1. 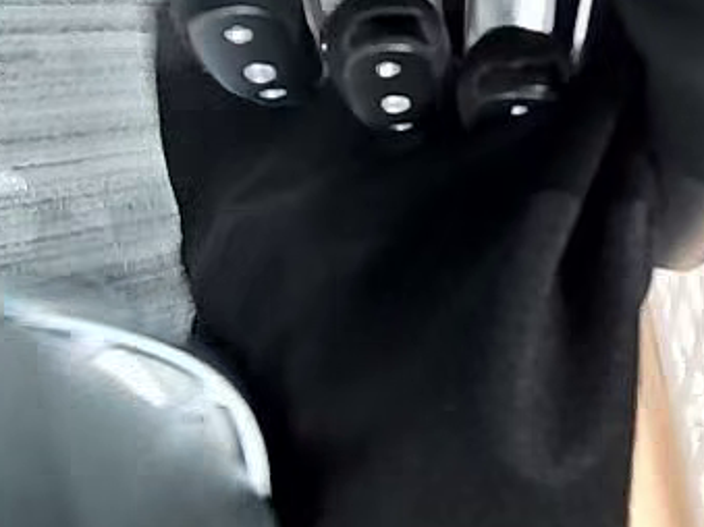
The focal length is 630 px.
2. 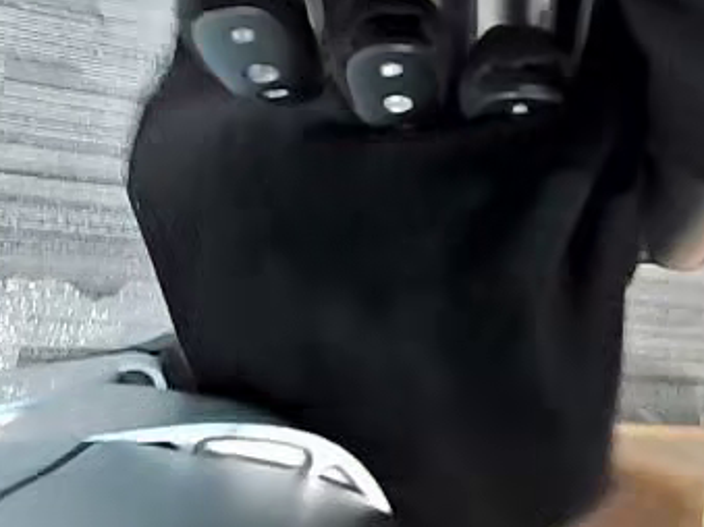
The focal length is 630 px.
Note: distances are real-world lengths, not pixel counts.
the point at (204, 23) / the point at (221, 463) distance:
3 in
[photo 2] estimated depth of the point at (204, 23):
3 in
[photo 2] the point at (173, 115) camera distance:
5 in
